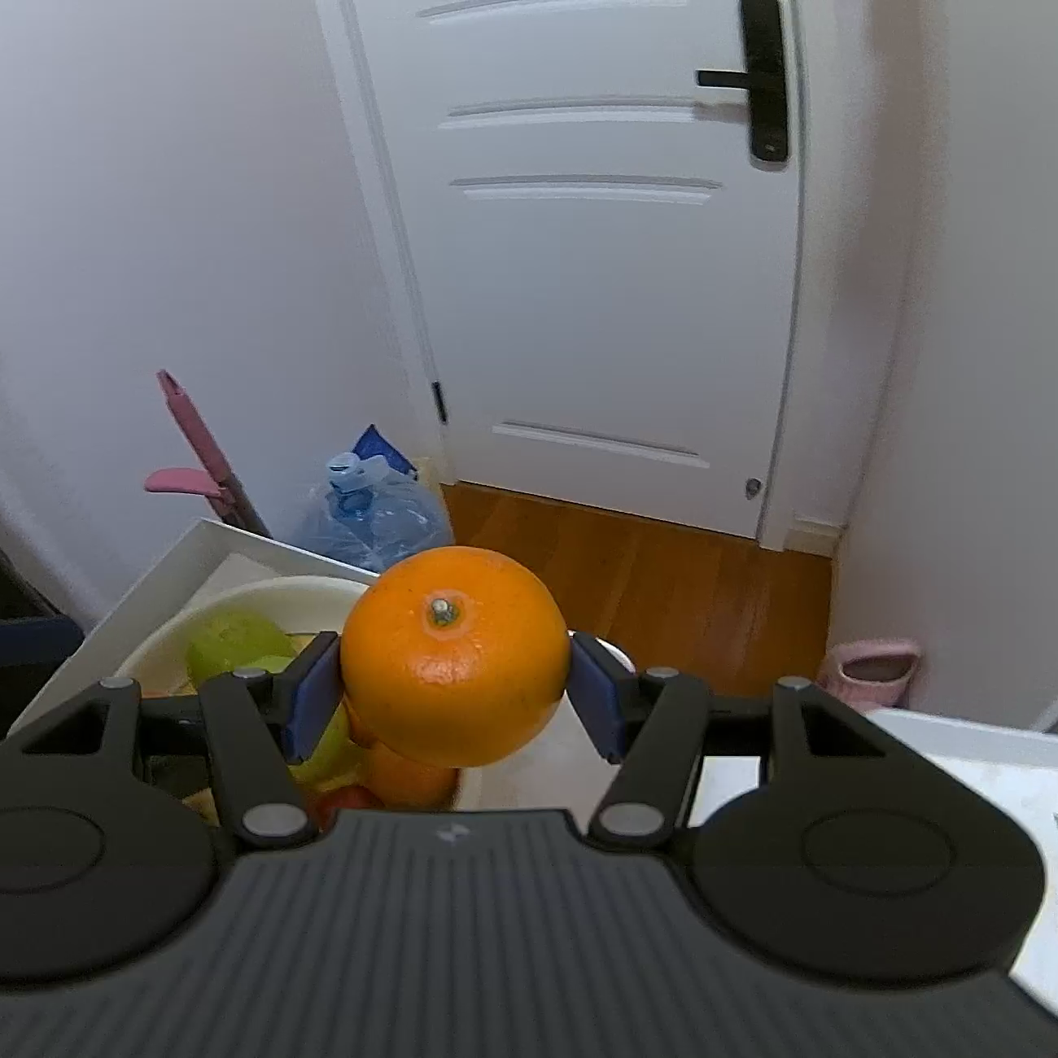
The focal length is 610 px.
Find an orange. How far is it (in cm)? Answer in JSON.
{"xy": [453, 652], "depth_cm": 11.9}
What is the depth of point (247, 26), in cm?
73.7
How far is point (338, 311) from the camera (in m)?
1.135
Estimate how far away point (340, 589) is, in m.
0.305
